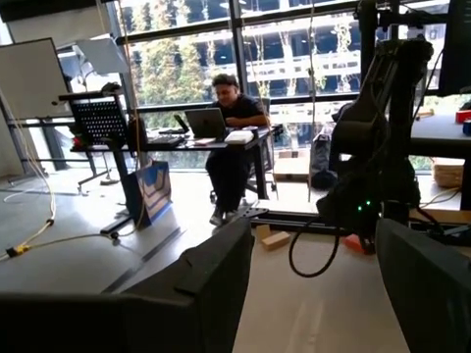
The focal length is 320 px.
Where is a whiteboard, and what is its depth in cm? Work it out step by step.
Position in the image: (22, 63)
Endpoints: (20, 43), (32, 118)
Span in the image = √((32 − 20)² + (118 − 43)²) = 76 px
True span ≈ 81.1 cm
Depth = focal length × true span ÷ span in the image = 320 × 81.1 ÷ 76 = 341.5 cm
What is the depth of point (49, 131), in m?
4.268
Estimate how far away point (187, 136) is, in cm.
244.6
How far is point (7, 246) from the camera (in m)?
2.770
